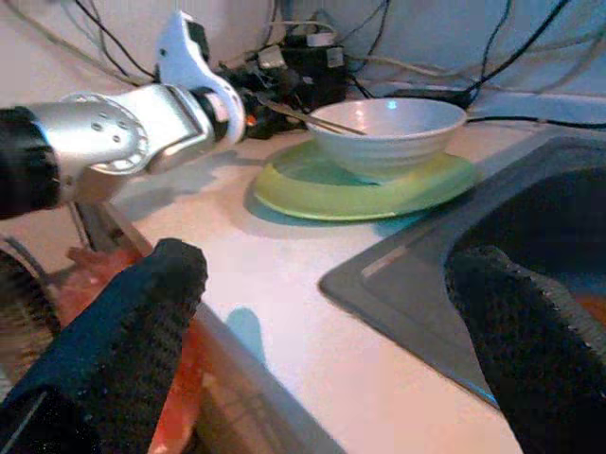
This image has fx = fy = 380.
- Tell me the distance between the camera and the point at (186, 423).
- Approximately 17.7 inches
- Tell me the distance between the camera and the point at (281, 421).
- Approximately 8.6 inches
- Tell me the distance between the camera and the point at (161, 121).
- Approximately 10.2 inches
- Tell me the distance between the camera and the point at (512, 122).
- Approximately 20.8 inches
